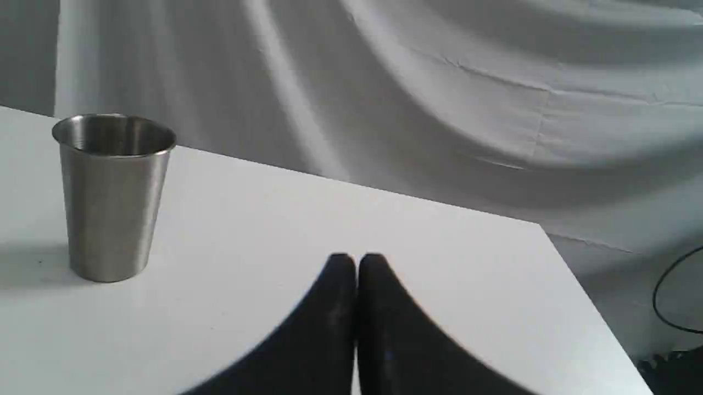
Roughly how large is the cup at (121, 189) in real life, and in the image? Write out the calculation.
Physical span ≈ 14.1 cm
Endpoints: (111, 114), (133, 275)
Span in the image = √((133 - 111)² + (275 - 114)²) = 162 px
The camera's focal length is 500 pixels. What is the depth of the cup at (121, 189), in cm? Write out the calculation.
Depth = focal length · physical span / span in the image = 500 · 14.1 / 162 = 43.5 cm
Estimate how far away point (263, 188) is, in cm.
66.2
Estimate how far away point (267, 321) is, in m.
0.43
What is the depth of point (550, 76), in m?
1.01
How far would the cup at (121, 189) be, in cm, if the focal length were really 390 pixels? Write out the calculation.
Depth = focal length · physical span / span in the image = 390 · 14.1 / 162 = 33.9 cm
